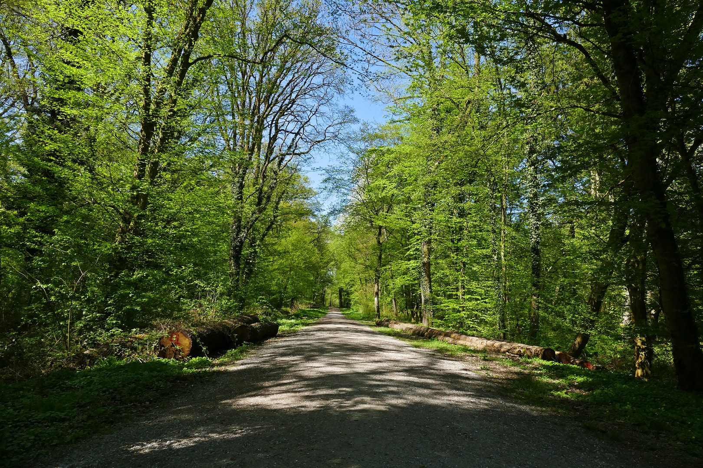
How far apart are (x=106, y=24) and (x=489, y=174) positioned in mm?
12906

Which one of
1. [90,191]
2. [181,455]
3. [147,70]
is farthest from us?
[147,70]

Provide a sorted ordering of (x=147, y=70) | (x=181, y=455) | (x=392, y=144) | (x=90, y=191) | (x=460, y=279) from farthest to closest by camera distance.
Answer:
(x=392, y=144)
(x=460, y=279)
(x=147, y=70)
(x=90, y=191)
(x=181, y=455)

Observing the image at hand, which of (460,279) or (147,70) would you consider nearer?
(147,70)

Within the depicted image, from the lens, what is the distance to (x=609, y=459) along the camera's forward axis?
3.31 metres

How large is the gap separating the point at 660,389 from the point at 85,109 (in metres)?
13.4

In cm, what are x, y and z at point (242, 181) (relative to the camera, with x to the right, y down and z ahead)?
(-476, -229, 1392)

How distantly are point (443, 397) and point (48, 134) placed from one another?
10.5 metres

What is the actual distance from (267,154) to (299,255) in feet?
32.9

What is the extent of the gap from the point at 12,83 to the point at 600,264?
70.6 ft

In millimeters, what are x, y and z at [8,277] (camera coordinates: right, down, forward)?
(-6446, 829, 5977)

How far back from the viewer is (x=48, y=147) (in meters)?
7.26

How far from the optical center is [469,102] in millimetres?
12656

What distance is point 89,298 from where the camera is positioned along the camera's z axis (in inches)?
265

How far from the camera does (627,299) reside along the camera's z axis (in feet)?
28.9

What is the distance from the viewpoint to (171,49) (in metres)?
9.75

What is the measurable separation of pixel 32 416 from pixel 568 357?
429 inches

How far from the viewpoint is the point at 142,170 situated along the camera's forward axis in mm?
8742

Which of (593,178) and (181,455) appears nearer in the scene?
(181,455)

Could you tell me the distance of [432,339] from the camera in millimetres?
13703

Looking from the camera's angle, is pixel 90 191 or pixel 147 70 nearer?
pixel 90 191

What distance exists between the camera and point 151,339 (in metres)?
7.37

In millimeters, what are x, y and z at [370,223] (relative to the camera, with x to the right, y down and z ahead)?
(1553, -855, 25547)
